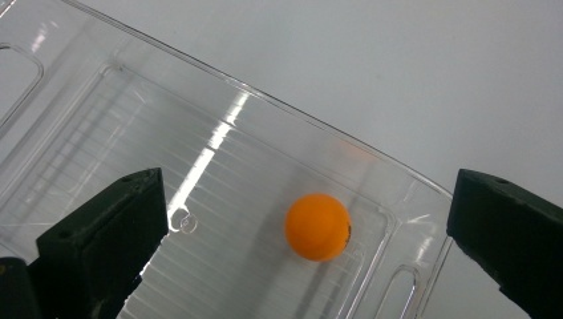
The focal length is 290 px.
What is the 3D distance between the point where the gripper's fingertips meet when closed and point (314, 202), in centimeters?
6.0

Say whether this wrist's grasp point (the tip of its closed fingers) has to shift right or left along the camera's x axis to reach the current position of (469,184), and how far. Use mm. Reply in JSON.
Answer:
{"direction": "right", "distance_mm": 44}

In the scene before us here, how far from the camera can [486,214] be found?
77 millimetres

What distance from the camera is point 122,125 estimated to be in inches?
8.81

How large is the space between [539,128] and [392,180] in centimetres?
12.2

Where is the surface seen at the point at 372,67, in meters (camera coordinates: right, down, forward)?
(0.074, -0.075, 0.233)

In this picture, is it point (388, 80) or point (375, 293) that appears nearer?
point (375, 293)

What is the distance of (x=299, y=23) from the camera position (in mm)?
244

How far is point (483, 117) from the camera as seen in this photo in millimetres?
221

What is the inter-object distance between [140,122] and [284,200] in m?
0.13

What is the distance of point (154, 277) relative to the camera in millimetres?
199

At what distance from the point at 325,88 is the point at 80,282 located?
0.21 metres

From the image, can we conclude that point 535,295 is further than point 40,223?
No

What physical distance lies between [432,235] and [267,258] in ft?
0.38

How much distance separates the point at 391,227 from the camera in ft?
0.67

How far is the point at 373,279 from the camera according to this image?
19.7 cm

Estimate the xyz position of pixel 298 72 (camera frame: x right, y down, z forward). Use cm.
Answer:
(1.3, -7.1, 23.4)

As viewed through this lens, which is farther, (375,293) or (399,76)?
(399,76)

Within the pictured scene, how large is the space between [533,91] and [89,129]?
0.35 metres

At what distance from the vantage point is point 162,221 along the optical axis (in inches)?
3.30

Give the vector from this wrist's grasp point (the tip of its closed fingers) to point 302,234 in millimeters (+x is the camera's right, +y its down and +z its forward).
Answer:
(2, 35, 50)

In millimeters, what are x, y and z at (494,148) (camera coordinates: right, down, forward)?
(161, -9, 215)

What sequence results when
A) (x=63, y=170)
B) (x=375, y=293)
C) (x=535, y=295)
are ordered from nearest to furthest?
(x=535, y=295)
(x=375, y=293)
(x=63, y=170)

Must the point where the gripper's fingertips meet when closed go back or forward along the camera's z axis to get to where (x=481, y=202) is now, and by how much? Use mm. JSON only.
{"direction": "back", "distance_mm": 35}

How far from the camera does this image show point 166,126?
0.731 ft

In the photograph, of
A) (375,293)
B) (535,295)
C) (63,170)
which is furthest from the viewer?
(63,170)
